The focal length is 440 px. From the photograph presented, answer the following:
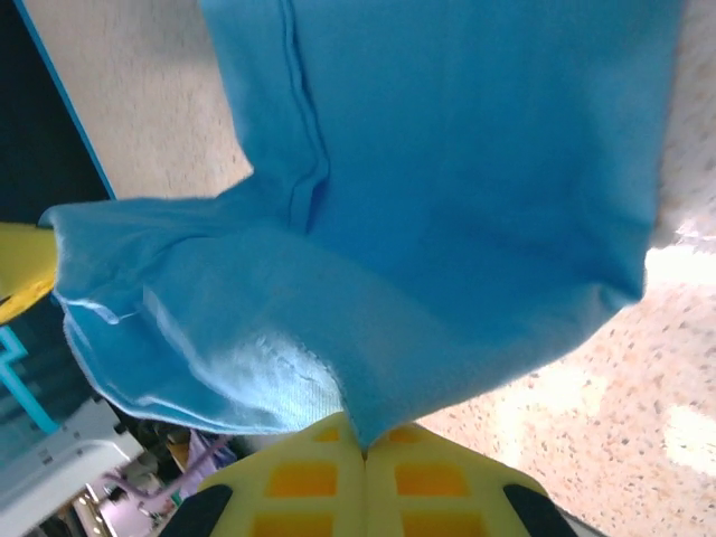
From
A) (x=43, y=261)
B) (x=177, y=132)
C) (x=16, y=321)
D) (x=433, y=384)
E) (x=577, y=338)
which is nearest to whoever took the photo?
(x=433, y=384)

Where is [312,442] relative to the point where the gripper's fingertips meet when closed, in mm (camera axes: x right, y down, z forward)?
(-10, -5, -17)

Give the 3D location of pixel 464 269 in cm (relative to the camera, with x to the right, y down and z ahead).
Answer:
(4.4, -0.2, 18.2)

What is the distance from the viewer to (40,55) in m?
0.594

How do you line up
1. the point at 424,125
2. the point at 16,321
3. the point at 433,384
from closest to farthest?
the point at 433,384 < the point at 424,125 < the point at 16,321

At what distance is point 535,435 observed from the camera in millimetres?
245

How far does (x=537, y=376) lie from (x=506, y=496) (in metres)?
0.180

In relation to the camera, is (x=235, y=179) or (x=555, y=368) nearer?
(x=555, y=368)

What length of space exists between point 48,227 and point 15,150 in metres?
0.510

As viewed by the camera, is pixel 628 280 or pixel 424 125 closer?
pixel 628 280

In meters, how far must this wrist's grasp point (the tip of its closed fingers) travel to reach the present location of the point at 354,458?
0.023

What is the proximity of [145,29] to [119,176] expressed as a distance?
0.287m

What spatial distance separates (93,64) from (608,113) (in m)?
0.497

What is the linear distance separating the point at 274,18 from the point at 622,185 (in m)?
0.181

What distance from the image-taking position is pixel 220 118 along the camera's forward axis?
12.49 inches

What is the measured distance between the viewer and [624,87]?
0.134m

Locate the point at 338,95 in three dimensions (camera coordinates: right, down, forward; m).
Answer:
(-0.011, -0.089, 0.220)

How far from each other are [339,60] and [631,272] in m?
0.157

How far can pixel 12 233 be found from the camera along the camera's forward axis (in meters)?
0.208

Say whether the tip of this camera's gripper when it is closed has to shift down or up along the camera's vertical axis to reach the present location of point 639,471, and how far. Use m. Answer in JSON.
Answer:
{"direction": "down", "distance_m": 0.059}

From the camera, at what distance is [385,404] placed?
0.293 feet

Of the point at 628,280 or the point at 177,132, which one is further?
the point at 177,132

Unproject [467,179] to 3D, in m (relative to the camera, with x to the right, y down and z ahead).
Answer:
(0.047, -0.041, 0.190)

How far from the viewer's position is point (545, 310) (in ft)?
0.488

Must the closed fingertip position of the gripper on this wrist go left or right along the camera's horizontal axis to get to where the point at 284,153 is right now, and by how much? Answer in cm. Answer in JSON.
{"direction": "left", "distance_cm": 4.5}

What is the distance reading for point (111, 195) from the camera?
685mm

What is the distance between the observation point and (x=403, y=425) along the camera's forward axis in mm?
84
